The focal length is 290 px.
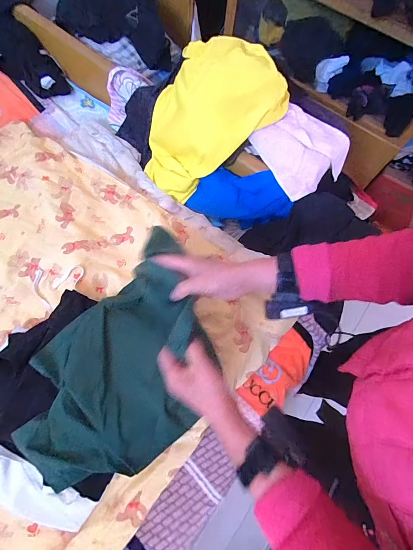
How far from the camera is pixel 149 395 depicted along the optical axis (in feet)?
2.15

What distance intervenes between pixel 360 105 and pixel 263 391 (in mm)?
1137

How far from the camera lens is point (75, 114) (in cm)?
96.5

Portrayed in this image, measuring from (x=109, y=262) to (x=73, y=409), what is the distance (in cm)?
34.4

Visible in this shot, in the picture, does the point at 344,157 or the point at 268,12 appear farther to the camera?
the point at 268,12

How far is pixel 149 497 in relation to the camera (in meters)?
0.67

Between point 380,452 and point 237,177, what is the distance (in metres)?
0.66

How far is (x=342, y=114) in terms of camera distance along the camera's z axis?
1145mm

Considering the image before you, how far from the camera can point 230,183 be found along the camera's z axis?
0.79 metres

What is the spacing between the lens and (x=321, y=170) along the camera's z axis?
0.73 meters

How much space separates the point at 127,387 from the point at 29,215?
53.2 centimetres

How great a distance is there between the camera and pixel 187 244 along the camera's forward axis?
740 millimetres

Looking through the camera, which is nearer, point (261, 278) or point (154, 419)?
point (261, 278)

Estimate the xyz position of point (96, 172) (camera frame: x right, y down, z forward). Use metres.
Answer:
(-0.317, -0.300, 0.822)

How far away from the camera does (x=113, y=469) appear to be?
601mm

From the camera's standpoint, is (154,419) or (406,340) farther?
(154,419)

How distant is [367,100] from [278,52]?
42.3cm

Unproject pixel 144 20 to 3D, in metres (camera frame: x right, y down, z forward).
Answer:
(-0.198, -0.819, 0.883)

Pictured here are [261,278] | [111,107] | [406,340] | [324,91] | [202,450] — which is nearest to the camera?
[406,340]

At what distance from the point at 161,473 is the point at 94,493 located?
0.490 ft

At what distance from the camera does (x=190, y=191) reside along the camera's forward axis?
31.15 inches

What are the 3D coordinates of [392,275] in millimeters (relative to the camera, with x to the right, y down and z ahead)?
(234, -1, 371)

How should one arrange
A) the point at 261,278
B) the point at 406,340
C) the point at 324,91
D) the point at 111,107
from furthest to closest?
the point at 324,91
the point at 111,107
the point at 261,278
the point at 406,340
